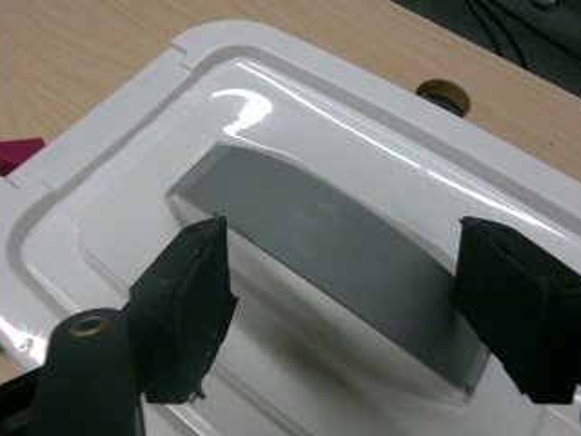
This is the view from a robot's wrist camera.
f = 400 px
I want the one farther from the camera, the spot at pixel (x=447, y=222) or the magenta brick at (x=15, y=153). the magenta brick at (x=15, y=153)
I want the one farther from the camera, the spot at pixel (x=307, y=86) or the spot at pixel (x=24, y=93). the spot at pixel (x=24, y=93)
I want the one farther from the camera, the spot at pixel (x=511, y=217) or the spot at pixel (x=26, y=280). the spot at pixel (x=511, y=217)
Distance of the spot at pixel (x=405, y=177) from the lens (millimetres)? about 174 mm
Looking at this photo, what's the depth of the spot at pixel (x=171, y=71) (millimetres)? about 189 mm
